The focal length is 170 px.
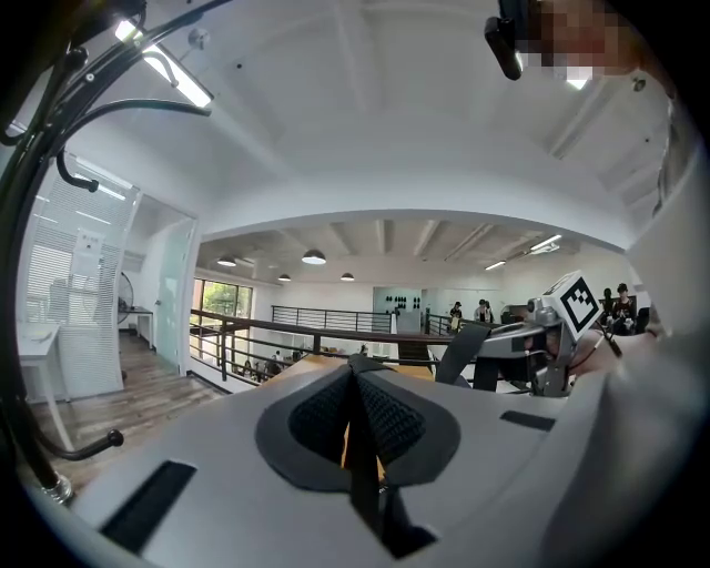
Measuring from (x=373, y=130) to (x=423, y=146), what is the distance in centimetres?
67.5

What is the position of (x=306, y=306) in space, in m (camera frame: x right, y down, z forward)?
(-1.903, 0.928, 6.866)

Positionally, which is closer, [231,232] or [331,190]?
[331,190]

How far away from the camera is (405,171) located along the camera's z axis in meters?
1.501

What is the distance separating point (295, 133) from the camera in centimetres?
184.2

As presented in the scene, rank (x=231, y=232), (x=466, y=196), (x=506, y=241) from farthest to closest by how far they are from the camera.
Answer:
(x=506, y=241), (x=231, y=232), (x=466, y=196)

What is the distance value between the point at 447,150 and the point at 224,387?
389.5 centimetres

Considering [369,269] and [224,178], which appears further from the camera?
[369,269]

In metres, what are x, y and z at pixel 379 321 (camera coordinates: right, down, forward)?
(1.097, 1.443, 6.474)

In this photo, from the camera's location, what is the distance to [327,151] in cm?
175.9

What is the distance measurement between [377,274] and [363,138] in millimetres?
5049

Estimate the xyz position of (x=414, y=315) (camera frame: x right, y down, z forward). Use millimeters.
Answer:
(2443, 1219, 6303)

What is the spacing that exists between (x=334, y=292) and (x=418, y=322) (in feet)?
11.695

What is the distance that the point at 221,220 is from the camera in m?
1.983

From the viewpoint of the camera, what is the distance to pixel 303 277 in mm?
6753

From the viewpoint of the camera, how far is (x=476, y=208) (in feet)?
4.215

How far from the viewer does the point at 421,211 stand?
4.637ft

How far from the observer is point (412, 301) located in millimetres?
6384

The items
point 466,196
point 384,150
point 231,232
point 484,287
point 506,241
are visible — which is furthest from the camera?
point 484,287

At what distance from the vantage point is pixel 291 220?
172.7cm

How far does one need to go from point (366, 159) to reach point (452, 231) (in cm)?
388.3

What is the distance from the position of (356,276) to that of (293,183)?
4912 millimetres

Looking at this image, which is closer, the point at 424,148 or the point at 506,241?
the point at 424,148
